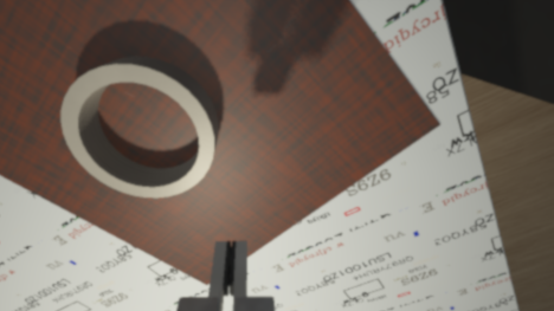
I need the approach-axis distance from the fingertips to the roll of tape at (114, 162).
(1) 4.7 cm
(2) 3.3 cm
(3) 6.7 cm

3

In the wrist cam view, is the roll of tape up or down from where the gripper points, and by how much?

up by 0.7 cm

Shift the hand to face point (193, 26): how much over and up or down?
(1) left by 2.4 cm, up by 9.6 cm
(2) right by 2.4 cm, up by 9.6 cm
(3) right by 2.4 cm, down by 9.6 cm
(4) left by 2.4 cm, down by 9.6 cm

1

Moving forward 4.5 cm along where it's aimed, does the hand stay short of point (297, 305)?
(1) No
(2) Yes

2

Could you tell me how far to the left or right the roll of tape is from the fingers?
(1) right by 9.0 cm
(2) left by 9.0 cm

2

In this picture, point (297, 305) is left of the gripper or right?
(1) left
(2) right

2

